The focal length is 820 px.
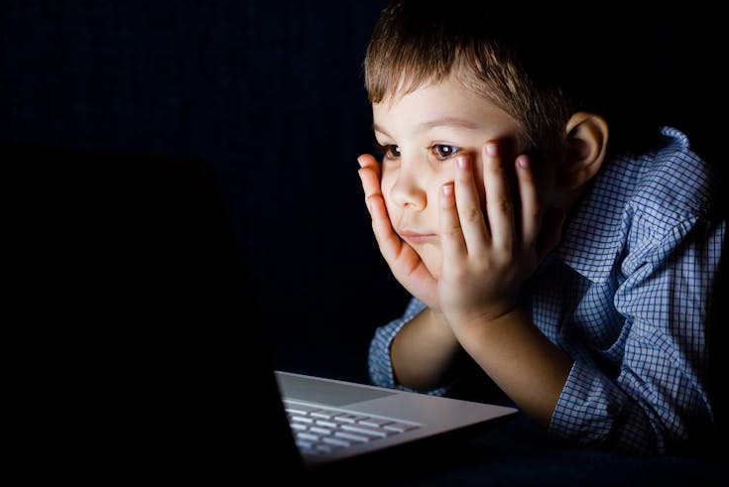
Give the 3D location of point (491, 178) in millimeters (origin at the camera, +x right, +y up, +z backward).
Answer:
(128, 66, -829)

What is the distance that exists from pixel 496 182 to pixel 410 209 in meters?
0.11

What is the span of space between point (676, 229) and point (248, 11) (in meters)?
0.74

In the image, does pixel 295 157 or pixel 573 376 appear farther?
pixel 295 157

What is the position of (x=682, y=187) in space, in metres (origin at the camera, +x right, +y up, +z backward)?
(0.35, 0.06, -0.90)

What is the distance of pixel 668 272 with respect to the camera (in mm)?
857

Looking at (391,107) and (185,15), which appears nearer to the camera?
(391,107)

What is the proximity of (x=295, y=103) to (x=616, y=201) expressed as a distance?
1.84 ft

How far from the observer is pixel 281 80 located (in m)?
1.30

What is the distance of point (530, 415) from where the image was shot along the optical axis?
2.59 ft

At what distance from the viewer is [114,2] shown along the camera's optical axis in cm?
118

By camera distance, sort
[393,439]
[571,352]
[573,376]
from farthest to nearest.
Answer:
[571,352]
[573,376]
[393,439]

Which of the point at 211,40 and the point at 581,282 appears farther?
the point at 211,40

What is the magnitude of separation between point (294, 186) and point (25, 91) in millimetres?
418

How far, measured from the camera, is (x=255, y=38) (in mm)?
1278

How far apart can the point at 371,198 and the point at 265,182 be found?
380 millimetres

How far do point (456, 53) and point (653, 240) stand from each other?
287mm

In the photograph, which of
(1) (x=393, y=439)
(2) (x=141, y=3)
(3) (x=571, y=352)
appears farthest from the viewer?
(2) (x=141, y=3)

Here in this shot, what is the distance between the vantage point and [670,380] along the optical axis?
787 millimetres

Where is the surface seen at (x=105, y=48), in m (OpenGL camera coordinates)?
(-0.37, 0.28, -1.18)

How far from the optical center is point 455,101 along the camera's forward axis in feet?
2.80

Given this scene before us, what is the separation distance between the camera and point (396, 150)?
958mm

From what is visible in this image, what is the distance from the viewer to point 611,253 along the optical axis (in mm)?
938
